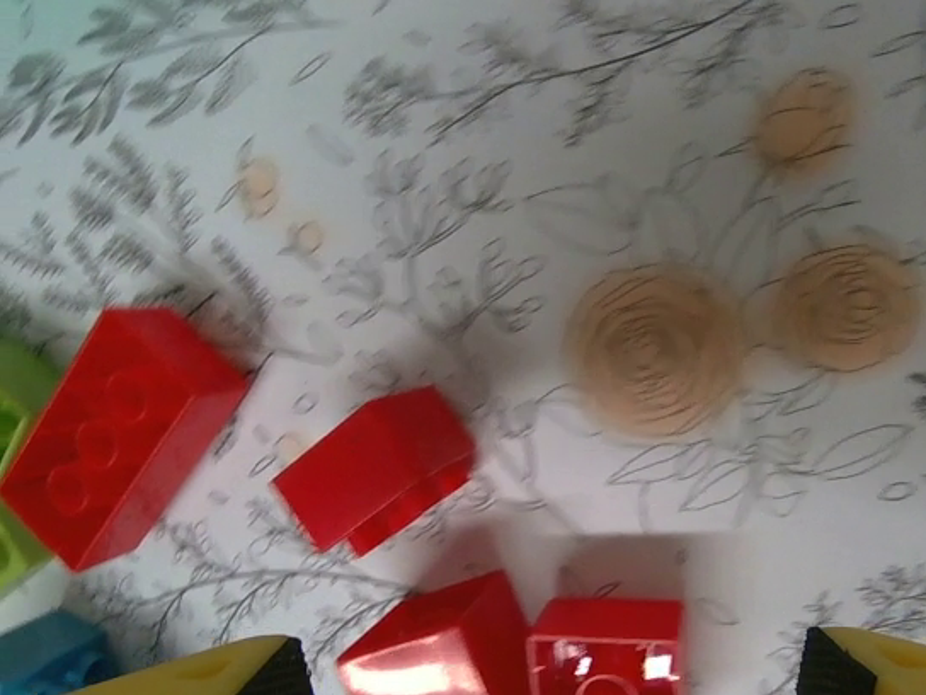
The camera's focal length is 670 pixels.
If the image were flipped top to bottom before planning, on which side, right or left, would the red lego located at [145, 396] appear? left
Would it be wrong to say the gripper is to the right of the red lego located at [145, 396] in the wrist camera image? no
